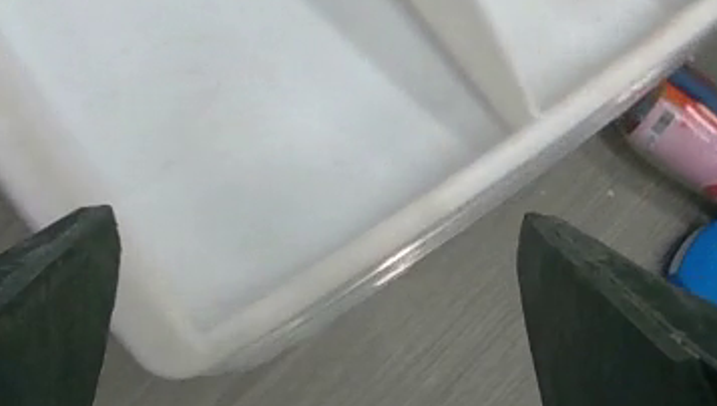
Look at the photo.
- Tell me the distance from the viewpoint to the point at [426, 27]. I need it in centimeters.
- 21.6 centimeters
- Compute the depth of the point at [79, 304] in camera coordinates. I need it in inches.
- 5.1 inches
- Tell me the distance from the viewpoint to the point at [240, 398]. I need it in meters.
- 0.402 meters
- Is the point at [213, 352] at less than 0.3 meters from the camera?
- Yep
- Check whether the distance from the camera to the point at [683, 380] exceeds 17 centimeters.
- Nope
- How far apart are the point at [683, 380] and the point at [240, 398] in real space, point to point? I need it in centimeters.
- 33.7 centimeters
